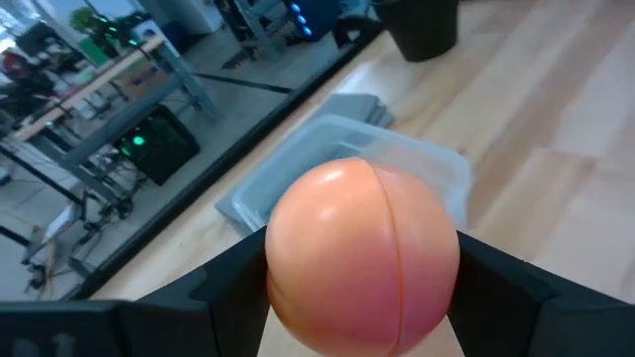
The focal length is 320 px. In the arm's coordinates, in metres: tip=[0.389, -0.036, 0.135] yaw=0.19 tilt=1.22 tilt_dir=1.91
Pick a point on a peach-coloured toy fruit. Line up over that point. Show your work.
Peach-coloured toy fruit: pixel (362, 244)
Spot straight below the gripper: (350, 238)
Offset right in the picture ≈ 0.010 m
Offset up in the picture ≈ -0.024 m
Picture right, in the arm's axes = (cos(yaw), sin(yaw)) = (cos(0.19), sin(0.19)) = (0.982, 0.189)
Picture up, in the arm's axes = (-sin(yaw), cos(yaw)) = (-0.189, 0.982)
Move = offset right × picture right + offset up × picture up = 0.010 × (0.982, 0.189) + (-0.024) × (-0.189, 0.982) = (0.014, -0.022) m
New position = tip + move = (0.389, -0.036) + (0.014, -0.022) = (0.403, -0.058) m
Distance to move = √(0.014² + (-0.022)²) = 0.026 m
Already lined up (within 0.02 m)? 0.026 ≥ 0.02, so no
